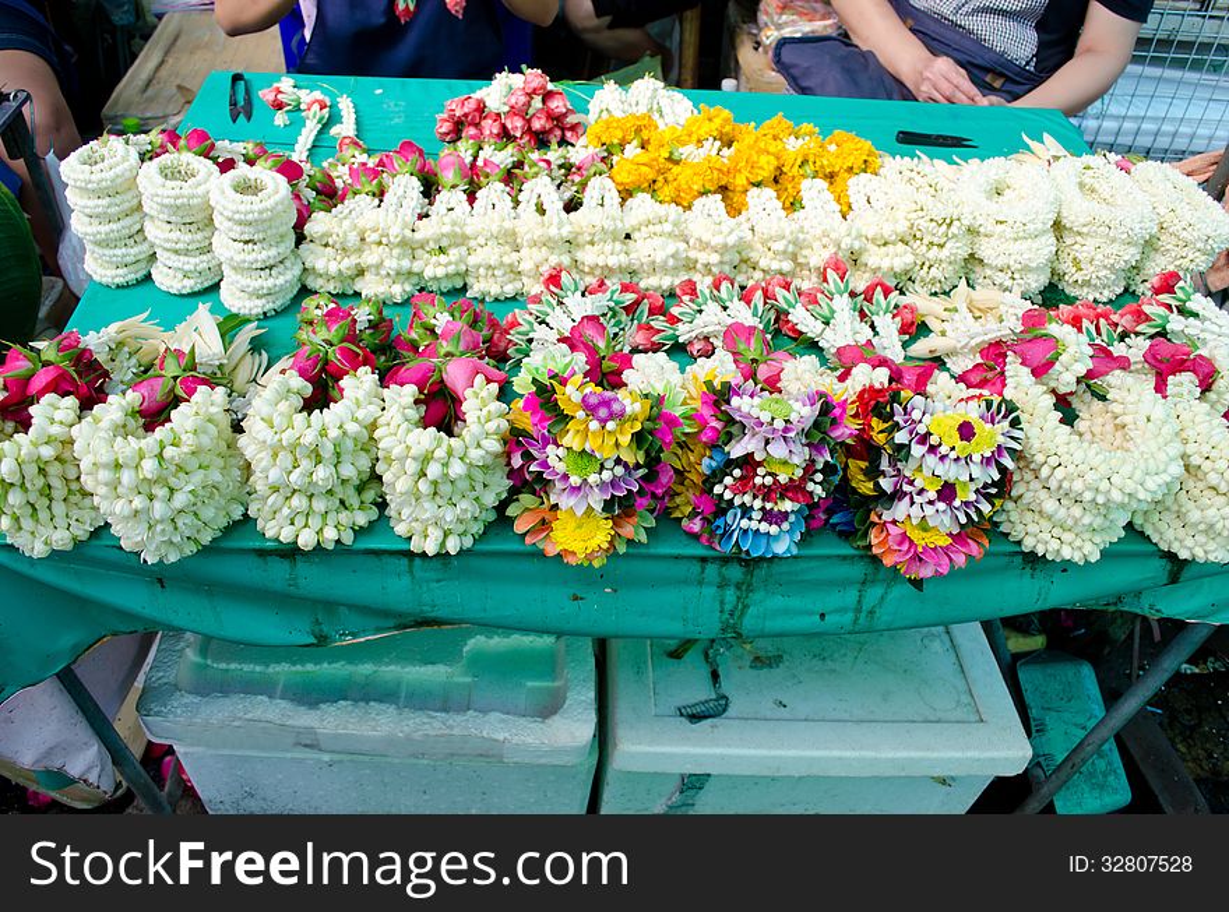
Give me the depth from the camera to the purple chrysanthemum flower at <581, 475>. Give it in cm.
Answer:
117.9 cm
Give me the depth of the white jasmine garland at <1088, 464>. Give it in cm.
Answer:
122.1 cm
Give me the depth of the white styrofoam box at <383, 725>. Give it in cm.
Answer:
138.2 cm
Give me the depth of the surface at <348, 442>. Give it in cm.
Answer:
117.2 cm
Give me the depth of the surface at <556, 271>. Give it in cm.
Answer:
147.7 cm
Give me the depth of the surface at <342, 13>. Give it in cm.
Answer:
202.0 cm
